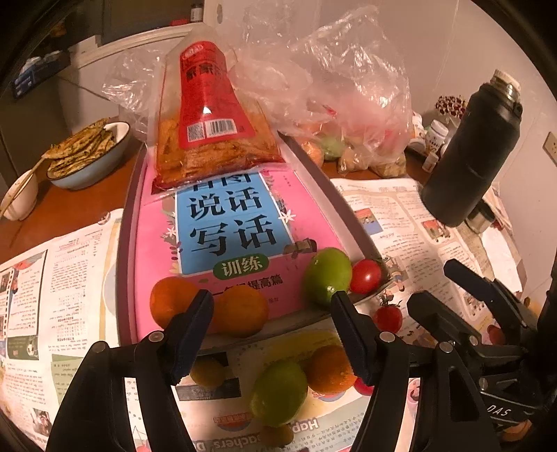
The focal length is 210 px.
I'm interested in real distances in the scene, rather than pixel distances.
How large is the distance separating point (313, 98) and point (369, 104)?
0.250 ft

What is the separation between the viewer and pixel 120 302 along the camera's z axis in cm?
13.0

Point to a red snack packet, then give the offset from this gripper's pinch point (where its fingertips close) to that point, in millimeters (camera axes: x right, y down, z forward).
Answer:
[209, 132], offset (-77, -159, 94)

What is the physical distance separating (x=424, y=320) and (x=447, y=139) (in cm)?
54.1

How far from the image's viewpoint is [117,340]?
0.138m

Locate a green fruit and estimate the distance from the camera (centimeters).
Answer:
(327, 275), 15.1 centimeters

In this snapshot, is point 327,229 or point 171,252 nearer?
point 171,252

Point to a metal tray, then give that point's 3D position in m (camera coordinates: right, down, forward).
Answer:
(123,250), at (-0.138, 0.012, 0.160)

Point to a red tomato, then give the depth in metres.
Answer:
[366, 276], 0.164 metres

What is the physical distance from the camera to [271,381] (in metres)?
0.116

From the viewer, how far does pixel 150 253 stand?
0.615ft

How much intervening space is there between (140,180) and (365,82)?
1.059 feet

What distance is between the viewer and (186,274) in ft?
0.595

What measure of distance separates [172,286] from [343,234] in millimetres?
173

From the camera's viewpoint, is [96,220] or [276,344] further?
[96,220]

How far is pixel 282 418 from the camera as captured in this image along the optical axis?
0.339ft

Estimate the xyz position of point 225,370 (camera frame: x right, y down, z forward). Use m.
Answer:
(-0.039, 0.106, 0.144)

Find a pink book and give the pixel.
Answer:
(313, 209)

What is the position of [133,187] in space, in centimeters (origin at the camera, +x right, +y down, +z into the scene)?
(-16.9, -6.0, 21.1)

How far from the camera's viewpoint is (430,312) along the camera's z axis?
3.69 inches

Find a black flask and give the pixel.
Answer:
(473, 150)

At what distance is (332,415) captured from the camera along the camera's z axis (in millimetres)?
126

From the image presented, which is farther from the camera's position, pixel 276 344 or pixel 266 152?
pixel 266 152
